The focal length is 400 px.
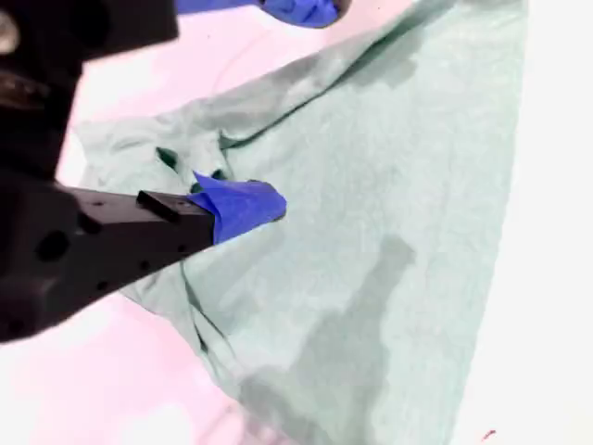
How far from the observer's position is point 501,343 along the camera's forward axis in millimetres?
148

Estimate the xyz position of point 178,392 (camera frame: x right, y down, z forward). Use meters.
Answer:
(-0.075, 0.106, 0.220)

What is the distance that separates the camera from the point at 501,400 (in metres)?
0.145

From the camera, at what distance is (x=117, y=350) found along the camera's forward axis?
0.255m

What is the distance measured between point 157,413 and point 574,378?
0.204 meters

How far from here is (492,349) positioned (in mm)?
149

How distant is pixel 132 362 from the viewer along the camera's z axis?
9.66 inches

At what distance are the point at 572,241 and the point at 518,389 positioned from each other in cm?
6.0

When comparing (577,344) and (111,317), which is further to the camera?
(111,317)

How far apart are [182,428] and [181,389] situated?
0.066 feet

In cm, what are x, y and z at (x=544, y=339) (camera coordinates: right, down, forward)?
(7.9, 4.8, 14.2)

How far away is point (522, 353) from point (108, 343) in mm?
238

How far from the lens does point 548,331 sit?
141 mm

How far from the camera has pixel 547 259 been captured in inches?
5.72

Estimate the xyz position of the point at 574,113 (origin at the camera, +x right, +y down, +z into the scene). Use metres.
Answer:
(0.094, -0.041, 0.149)

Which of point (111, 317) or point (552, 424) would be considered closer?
point (552, 424)

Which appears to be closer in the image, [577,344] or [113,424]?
[577,344]

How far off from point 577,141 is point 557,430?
0.109m

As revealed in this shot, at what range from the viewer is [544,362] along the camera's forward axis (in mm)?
140

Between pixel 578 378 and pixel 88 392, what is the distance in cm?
27.3

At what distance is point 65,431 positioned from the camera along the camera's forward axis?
267mm
